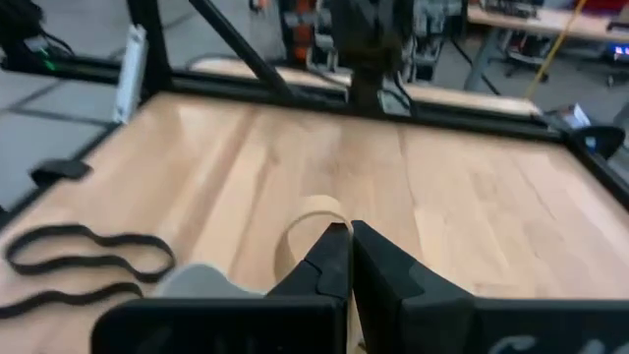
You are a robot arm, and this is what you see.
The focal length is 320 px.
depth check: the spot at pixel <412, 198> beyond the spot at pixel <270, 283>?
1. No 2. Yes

2.

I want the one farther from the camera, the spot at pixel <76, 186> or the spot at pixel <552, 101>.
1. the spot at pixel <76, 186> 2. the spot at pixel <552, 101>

2.

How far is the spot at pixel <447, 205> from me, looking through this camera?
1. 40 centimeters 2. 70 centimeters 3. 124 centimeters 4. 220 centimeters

1.

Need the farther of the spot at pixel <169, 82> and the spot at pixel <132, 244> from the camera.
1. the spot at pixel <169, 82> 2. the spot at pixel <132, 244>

1.

